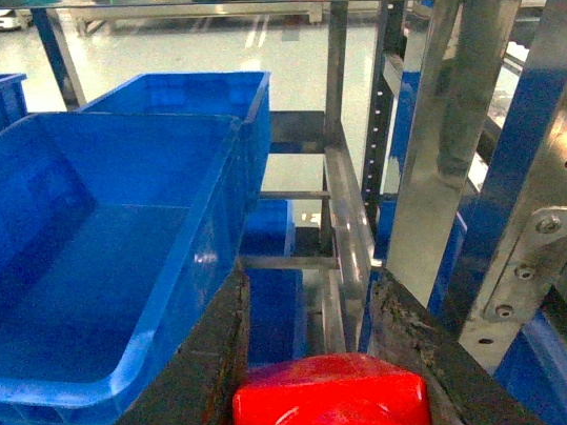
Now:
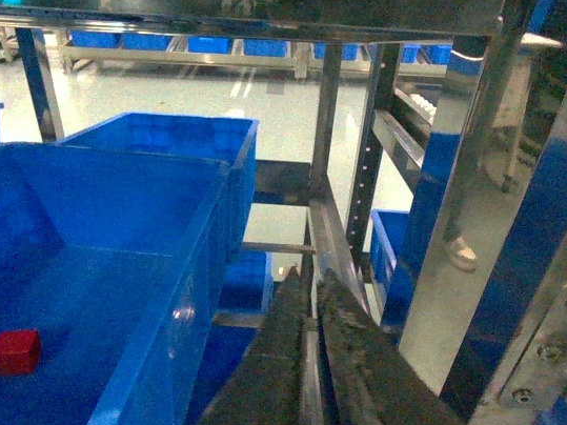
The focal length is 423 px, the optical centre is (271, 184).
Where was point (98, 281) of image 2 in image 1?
[130, 234]
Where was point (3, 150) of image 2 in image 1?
[32, 121]
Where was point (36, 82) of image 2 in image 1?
[53, 51]
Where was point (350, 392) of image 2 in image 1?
on the gripper
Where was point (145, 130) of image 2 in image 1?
[161, 90]
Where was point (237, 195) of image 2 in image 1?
[251, 147]
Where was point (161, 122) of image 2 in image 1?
[176, 81]
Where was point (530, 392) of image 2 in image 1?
[510, 308]
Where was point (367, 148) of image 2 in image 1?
[379, 93]
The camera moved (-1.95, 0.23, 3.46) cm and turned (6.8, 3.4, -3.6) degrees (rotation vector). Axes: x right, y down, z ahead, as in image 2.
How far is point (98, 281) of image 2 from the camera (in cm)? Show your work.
Same point in image 1: (130, 234)
Lens distortion: small
With the camera's turn undone = (130, 234) rotated by (-6.8, -3.4, 3.6) degrees = (94, 277)
Parallax in x = 94 - 98 = -4 px, too small to triangulate
Estimated depth ≈ 58.1 cm
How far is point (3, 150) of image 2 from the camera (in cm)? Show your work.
Same point in image 1: (32, 121)
Lens distortion: small
With the camera's turn undone = (32, 121) rotated by (-6.8, -3.4, 3.6) degrees = (4, 154)
Parallax in y = 154 - 150 = 4 px, too small to triangulate
Estimated depth ≈ 57.8 cm
